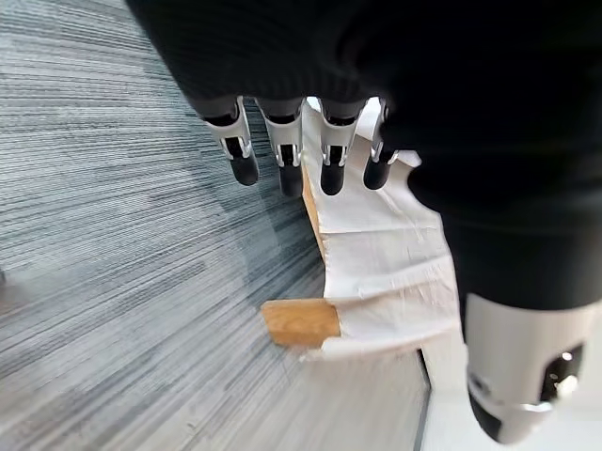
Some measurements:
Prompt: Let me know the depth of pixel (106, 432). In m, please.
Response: 0.492

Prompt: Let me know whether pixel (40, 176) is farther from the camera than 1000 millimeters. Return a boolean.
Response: false

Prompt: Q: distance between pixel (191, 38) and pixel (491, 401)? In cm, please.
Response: 15.0

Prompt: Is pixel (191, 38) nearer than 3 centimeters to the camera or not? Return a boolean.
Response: false

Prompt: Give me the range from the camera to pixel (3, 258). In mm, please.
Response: 413

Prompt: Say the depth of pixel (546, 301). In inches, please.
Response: 3.2

